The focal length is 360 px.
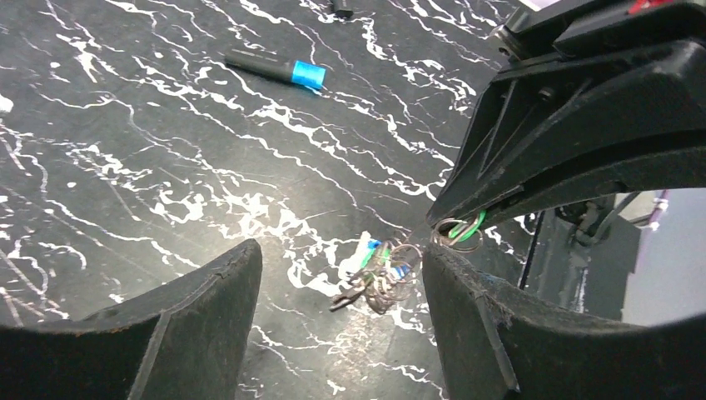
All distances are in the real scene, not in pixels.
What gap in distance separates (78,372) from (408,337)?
0.31 metres

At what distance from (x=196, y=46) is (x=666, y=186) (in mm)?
405

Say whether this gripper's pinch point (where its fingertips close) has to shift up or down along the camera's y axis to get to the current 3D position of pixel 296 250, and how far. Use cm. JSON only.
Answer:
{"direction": "down", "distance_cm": 2.5}

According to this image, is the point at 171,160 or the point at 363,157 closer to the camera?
the point at 171,160

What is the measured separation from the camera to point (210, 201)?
0.33 meters

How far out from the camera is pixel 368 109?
0.41 meters

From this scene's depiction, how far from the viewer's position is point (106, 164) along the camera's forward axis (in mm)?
315

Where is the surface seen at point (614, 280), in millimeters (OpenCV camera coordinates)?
(307, 88, 406)

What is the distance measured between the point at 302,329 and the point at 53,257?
207 millimetres

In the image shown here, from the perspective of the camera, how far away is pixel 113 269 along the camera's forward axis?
288 millimetres

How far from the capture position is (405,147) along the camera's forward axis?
399 mm

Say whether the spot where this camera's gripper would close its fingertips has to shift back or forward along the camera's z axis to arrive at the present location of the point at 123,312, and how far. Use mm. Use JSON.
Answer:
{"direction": "back", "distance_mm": 75}

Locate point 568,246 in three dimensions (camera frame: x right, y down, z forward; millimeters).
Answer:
(254, 49, 408)

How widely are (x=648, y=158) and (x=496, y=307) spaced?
0.08m

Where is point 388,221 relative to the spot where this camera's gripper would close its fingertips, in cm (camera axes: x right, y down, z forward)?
(4.5, 0.0, 21.4)

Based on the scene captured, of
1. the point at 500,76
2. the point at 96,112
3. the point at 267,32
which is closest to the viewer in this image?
the point at 500,76

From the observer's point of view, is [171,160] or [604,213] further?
[604,213]

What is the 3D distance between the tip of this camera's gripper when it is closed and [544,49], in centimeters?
12.3

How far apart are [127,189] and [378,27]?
1.121 ft

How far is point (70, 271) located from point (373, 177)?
0.28 m

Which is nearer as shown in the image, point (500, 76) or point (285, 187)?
point (500, 76)

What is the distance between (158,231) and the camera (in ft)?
1.01

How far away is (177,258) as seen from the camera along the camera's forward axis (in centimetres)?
30.3

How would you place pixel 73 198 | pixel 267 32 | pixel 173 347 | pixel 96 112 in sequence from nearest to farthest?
pixel 173 347
pixel 73 198
pixel 96 112
pixel 267 32

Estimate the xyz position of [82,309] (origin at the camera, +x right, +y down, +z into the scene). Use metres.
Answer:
(-0.204, 0.082, 0.274)

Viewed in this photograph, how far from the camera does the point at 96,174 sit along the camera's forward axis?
12.21 inches

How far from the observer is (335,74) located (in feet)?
1.35
